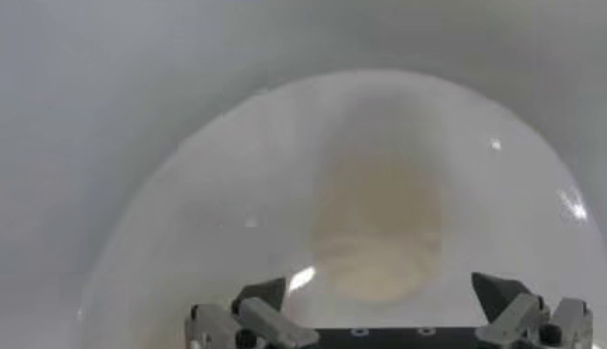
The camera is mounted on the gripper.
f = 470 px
camera range to the point at 537,226	0.280 meters
camera range to the baozi at 379,238	0.272 meters
camera range to the point at 129,153	0.257 meters
camera range to the plate at 217,194	0.255 meters
